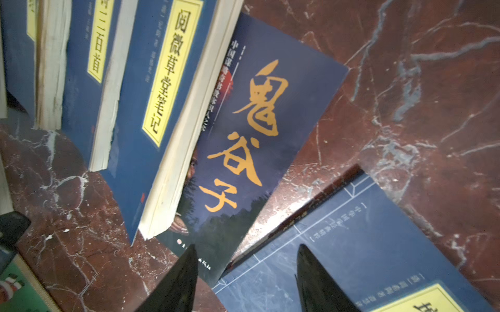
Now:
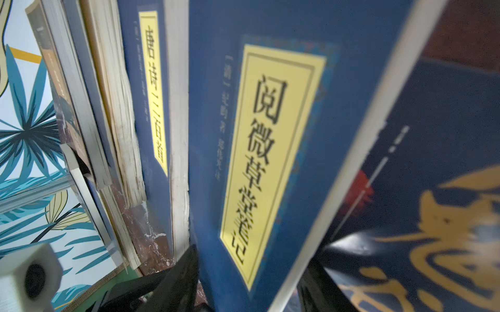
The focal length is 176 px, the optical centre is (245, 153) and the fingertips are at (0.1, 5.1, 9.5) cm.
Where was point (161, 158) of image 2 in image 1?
[95, 70]
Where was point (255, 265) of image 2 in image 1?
[164, 127]
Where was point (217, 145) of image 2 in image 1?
[150, 56]
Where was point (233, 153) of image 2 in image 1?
[161, 57]
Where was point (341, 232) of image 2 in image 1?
[219, 113]
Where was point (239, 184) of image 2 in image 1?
[161, 76]
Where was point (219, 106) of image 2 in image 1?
[155, 30]
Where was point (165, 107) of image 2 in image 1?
[113, 21]
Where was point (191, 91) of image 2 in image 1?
[137, 16]
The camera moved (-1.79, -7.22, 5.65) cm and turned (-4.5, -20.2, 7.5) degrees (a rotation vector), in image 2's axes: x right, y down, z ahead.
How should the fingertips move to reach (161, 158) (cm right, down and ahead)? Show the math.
Same point in image 1: (95, 70)
Lens distortion: small, but non-square pixels can throw off triangulation
Estimated depth ≈ 13.2 cm
Right of the camera = (x − centre x) × depth / focal length = (161 − 245) × 13.2 / 176 = -6.3 cm
Down from the camera = (y − centre y) × depth / focal length = (158 − 153) × 13.2 / 176 = 0.4 cm
From the fingertips = (right, down, depth) − fingertips = (-6.3, 0.4, 13.2) − (0.1, 5.1, 9.5) = (-6.4, -4.7, 3.7) cm
Is that point where the fingertips would close? no
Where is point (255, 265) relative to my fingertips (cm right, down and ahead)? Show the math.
Same point in image 1: (164, 127)
Lens distortion: small
Without the rotation = (164, 127) rotated by (4.5, 20.2, -7.5) degrees = (227, 122)
Shift in y = 122 − 265 = -143 px
Pixels from centre = 122 − 153 = -31 px
Depth = (focal length × move down − pixels from centre × move ahead) / shift = (176 × (-7.22) − (-31) × 5.65) / (-143) = (-1270.72 − (-175.15)) / (-143) = -1095.57 / (-143) = 7.7 cm
Right of the camera ≈ 0.4 cm
Down from the camera ≈ 4.6 cm
From the fingertips = (right, down, depth) − fingertips = (0.4, 4.6, 7.7) − (0.1, 5.1, 9.5) = (0.3, -0.5, -1.8) cm
Is that point where the fingertips would close? maybe
